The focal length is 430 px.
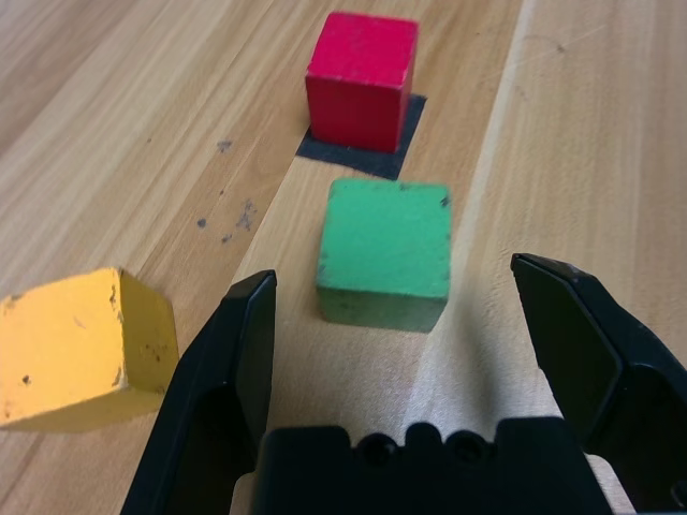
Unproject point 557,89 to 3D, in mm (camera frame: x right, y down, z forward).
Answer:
(107, -85, 210)

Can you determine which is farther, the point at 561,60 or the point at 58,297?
the point at 561,60

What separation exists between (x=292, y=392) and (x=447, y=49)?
0.19 metres

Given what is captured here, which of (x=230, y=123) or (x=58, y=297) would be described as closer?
(x=58, y=297)

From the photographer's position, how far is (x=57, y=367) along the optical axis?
0.392 ft

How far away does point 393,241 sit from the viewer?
0.13 metres

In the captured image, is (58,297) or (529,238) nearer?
(58,297)

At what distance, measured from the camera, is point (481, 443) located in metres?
0.06

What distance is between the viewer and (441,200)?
5.46 inches

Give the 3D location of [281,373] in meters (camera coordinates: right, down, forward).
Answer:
(-0.023, 0.042, 0.154)

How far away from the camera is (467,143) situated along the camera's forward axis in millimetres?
198

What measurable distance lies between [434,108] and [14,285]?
20.3 centimetres

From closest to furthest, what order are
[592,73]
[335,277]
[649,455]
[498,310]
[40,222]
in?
[649,455]
[335,277]
[498,310]
[40,222]
[592,73]

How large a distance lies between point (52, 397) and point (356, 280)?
0.09 m

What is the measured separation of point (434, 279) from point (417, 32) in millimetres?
112

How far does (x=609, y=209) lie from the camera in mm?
180

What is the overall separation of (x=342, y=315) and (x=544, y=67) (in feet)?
0.56

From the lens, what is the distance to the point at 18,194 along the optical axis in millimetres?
194

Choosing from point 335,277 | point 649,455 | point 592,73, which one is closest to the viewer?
point 649,455

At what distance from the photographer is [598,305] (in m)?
0.09

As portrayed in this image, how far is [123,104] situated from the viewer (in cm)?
21.6

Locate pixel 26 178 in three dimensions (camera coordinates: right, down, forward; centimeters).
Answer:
(-15.0, -3.8, 19.8)

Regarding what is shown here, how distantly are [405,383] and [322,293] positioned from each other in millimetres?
48
